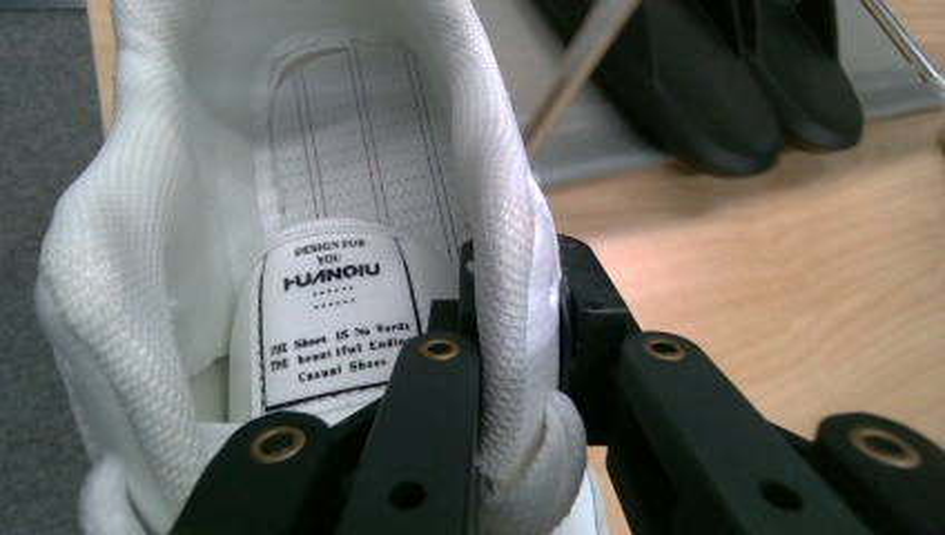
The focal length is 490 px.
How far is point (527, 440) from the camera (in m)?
0.075
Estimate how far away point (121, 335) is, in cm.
7.7
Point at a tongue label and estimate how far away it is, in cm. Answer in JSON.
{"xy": [342, 351], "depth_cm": 11.3}
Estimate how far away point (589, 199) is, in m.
0.262
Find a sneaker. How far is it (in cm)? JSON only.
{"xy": [273, 206], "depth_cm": 15.0}
